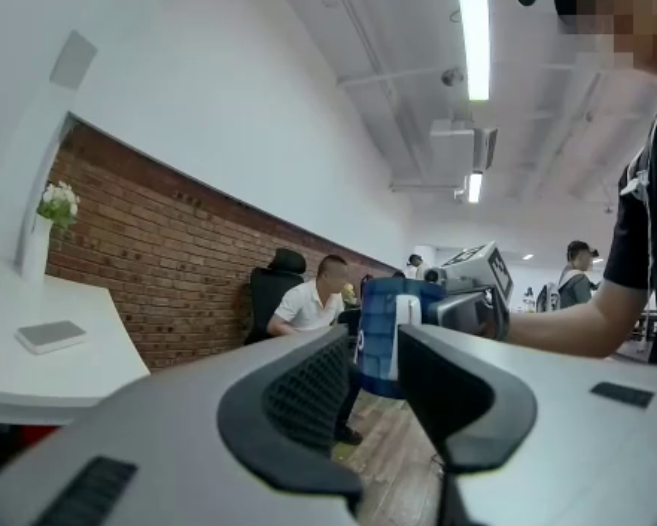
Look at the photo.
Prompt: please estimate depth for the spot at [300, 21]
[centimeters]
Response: 124.0 cm or so.

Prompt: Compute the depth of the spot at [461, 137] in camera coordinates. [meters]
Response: 1.791 m or so.

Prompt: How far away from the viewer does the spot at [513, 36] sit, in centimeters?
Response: Approximately 87.2 cm.

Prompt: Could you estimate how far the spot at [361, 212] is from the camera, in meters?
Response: It's about 2.786 m away.

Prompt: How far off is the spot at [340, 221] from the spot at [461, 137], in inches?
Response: I get 62.4 in.

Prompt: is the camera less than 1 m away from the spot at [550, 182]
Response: no

